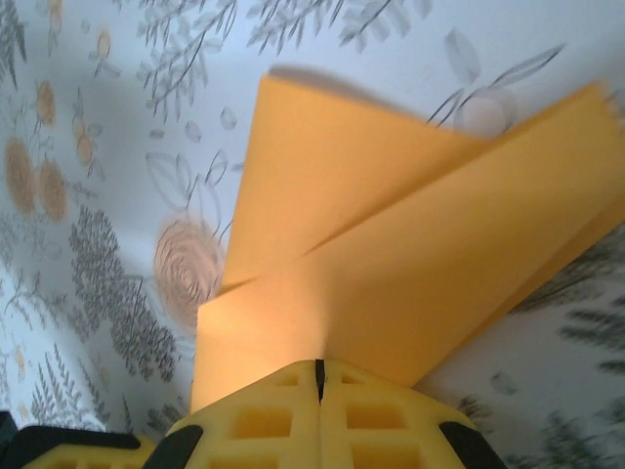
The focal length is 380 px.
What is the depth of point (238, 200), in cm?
10.4
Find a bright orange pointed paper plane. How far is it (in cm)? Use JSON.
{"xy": [389, 232], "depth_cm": 7.7}
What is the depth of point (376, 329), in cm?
8.3
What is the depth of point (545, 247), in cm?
6.3
